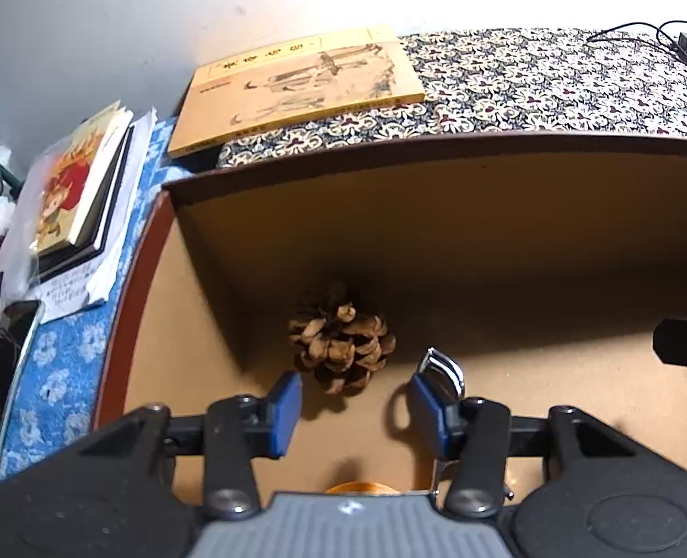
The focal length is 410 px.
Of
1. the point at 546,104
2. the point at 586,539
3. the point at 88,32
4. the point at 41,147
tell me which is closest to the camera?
the point at 586,539

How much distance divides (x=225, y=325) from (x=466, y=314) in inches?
5.18

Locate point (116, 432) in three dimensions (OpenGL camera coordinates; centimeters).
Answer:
(-5.2, -3.5, -7.9)

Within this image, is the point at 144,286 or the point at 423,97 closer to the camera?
the point at 144,286

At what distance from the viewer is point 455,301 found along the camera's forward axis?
0.750ft

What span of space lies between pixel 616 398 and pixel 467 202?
5.30 inches

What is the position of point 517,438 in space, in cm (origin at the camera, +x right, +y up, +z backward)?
(4.2, -3.9, -8.9)

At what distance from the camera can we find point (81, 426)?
239mm

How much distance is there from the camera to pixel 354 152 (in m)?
0.158

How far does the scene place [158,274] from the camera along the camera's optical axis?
15.0cm

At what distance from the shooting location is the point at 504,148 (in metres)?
0.152

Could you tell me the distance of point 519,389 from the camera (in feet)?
0.639

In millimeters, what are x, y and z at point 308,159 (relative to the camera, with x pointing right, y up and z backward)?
(-14, 48, -160)

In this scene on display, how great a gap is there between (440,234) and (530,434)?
122mm

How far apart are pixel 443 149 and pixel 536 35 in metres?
0.416

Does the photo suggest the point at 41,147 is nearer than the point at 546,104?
No

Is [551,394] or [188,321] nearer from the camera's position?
[188,321]

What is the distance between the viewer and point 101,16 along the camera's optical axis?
36.6cm

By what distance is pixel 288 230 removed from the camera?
0.190 metres

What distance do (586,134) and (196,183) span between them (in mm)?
167

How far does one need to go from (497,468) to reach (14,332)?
0.410 meters

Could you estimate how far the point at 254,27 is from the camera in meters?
0.426

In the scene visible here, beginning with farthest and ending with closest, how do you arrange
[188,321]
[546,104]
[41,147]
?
[41,147]
[546,104]
[188,321]
